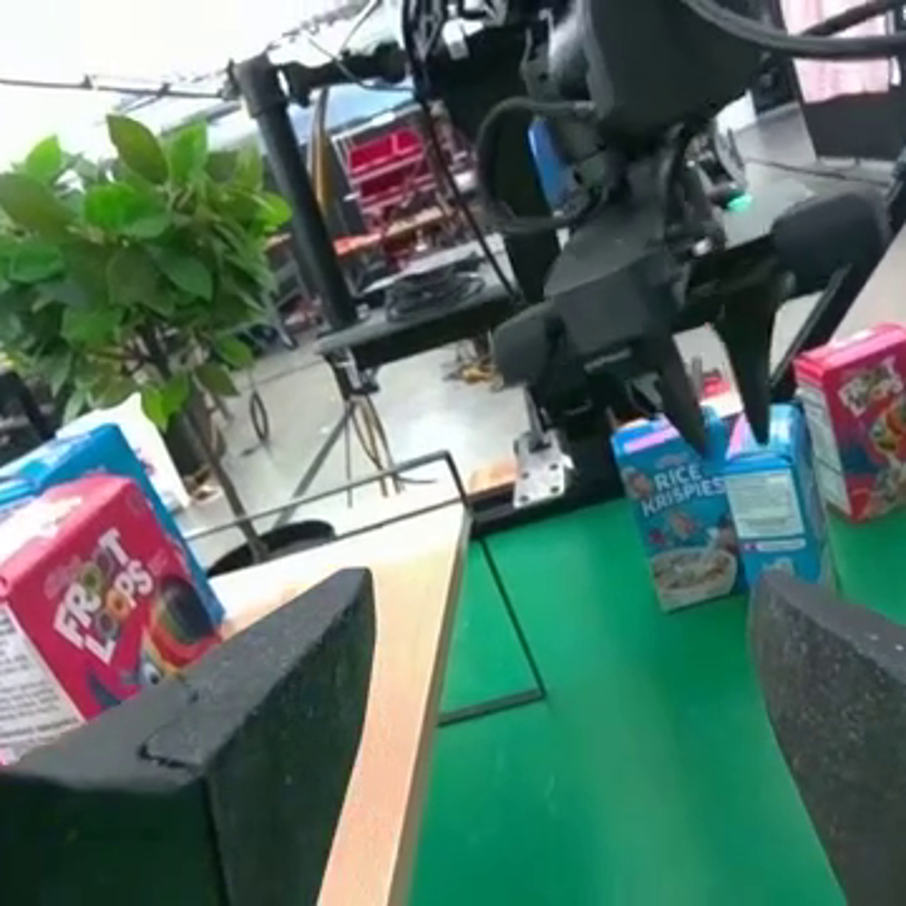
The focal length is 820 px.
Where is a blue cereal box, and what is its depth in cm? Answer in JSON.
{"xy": [670, 481], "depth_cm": 52.6}
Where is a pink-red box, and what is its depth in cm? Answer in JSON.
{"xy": [866, 373], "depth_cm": 54.0}
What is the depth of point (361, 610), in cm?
9.5
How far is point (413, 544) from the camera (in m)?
0.449
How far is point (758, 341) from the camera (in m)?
0.362
